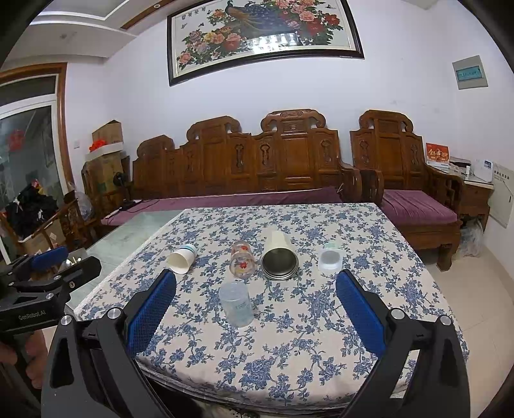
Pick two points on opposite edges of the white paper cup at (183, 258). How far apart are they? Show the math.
True size ≈ 6.4 cm
Edges: (172, 252), (192, 264)
Size in the image = √((192 − 172)² + (264 − 252)²) = 23 px
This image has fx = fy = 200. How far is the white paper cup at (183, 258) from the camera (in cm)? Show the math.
Depth = focal length × true size / size in the image = 200 × 6.4 / 23 = 55.7 cm
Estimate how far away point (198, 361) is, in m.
0.276
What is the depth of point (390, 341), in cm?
5.2
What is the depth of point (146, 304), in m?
0.078
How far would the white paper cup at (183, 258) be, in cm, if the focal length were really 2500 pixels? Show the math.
Depth = focal length × true size / size in the image = 2500 × 6.4 / 23 = 695.7 cm
